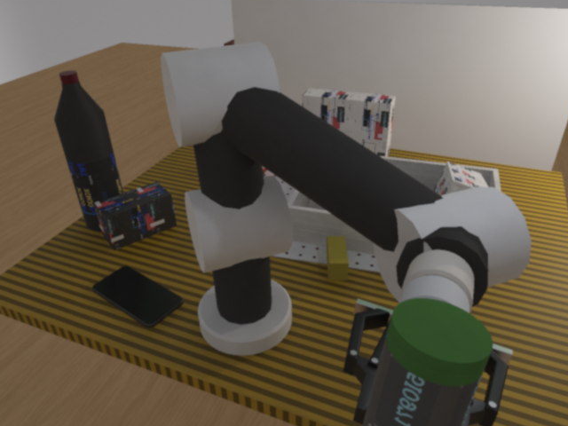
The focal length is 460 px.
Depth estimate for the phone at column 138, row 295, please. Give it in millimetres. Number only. 768
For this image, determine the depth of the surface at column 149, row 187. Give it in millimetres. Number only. 934
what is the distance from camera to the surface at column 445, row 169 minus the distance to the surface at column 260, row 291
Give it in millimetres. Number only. 297
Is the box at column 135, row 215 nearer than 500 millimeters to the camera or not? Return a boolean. false
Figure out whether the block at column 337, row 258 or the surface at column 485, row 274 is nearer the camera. surface at column 485, row 274
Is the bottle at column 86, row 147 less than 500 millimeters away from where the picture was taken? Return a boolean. false
